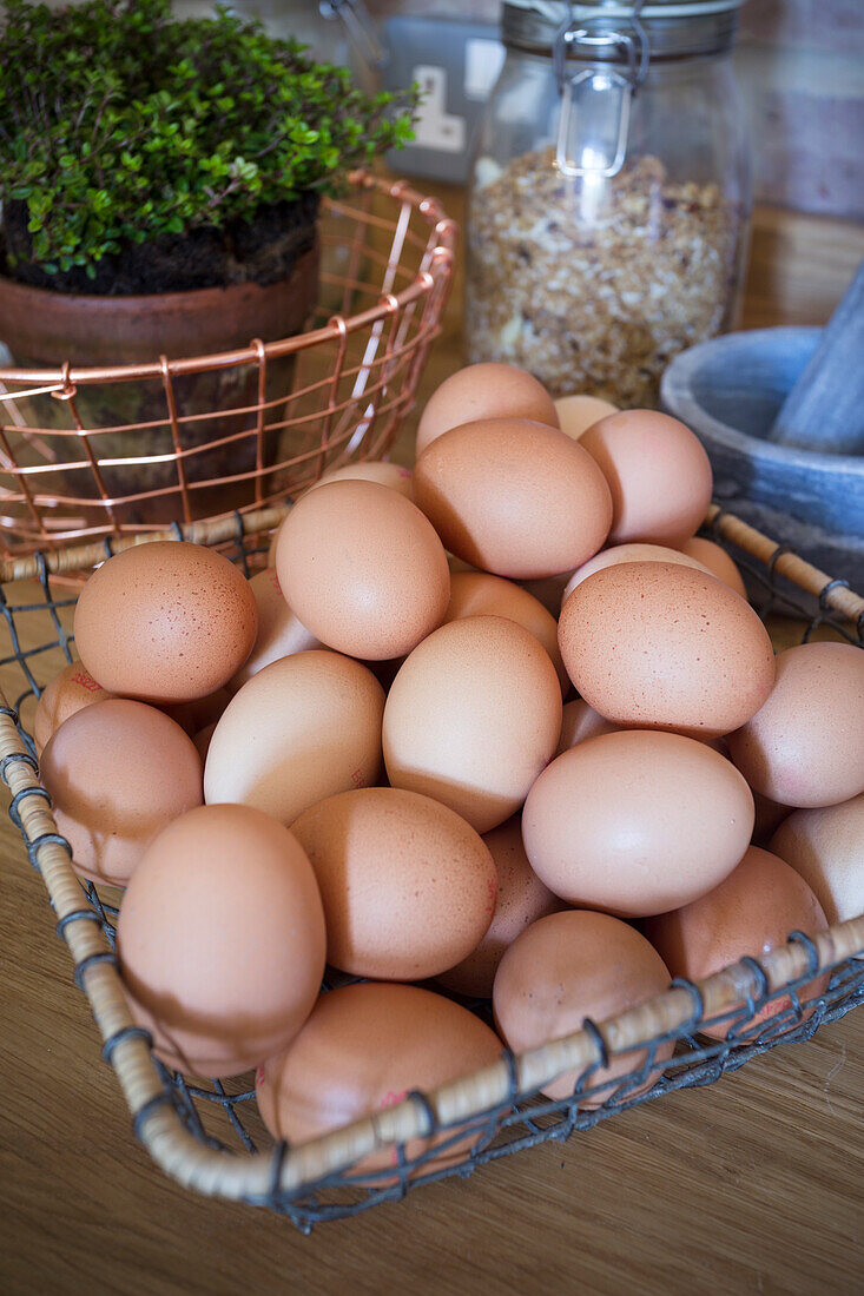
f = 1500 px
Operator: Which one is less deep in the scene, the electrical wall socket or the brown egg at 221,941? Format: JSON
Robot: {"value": "brown egg"}
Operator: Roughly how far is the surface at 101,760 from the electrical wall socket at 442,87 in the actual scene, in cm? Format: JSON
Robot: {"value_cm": 52.0}
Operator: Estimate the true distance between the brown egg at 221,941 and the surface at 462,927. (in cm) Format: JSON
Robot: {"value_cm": 5.7}
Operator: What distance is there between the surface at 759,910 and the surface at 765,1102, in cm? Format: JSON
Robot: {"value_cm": 5.1}
